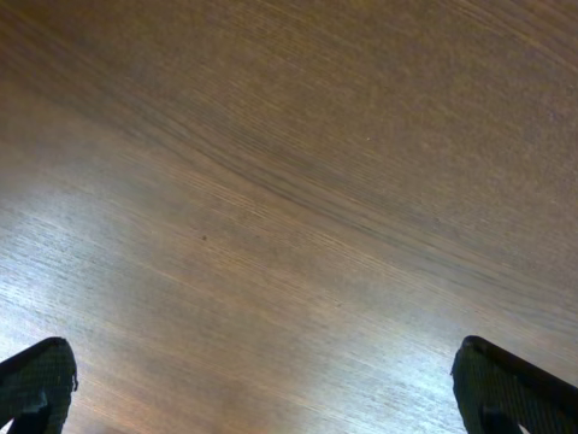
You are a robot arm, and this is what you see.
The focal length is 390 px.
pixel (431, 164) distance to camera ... 292 millimeters
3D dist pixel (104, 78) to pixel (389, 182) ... 225 millimeters
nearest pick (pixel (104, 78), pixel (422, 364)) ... pixel (104, 78)
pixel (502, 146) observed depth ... 286 millimeters
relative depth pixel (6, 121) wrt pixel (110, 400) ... -86 millimeters
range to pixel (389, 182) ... 298 millimeters
